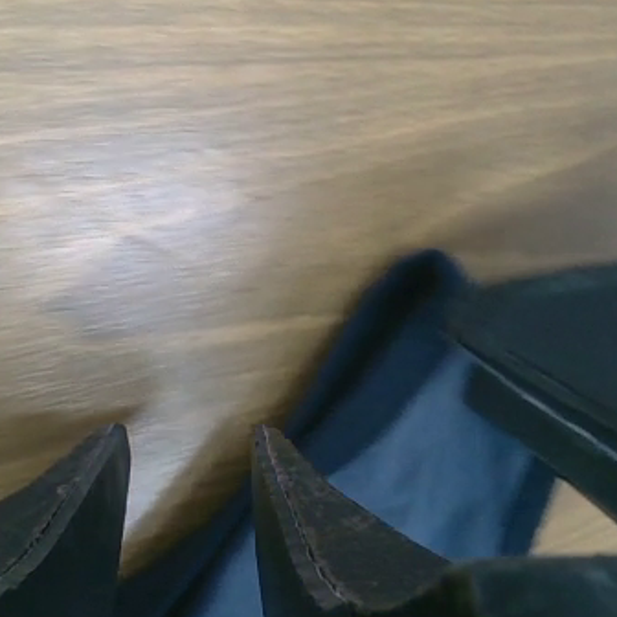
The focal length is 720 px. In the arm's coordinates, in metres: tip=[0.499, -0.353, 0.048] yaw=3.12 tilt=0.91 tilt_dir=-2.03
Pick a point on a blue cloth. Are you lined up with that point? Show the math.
Blue cloth: at (384, 423)
Spot straight below the gripper: (146, 422)
Offset right in the image ≈ 0.066 m
Offset up in the image ≈ -0.006 m
Image right, in the arm's axes = (cos(yaw), sin(yaw)) = (cos(3.12), sin(3.12)) = (-1.000, 0.022)
Image up, in the arm's axes = (-sin(yaw), cos(yaw)) = (-0.022, -1.000)
Move = offset right × image right + offset up × image up = 0.066 × (-1.000, 0.022) + (-0.006) × (-0.022, -1.000) = (-0.066, 0.007) m
Target = tip + move = (0.499, -0.353) + (-0.066, 0.007) = (0.433, -0.346) m
Distance to move = √((-0.066)² + 0.007²) = 0.066 m
Lined up (within 0.02 m)? 0.066 ≥ 0.02, so no
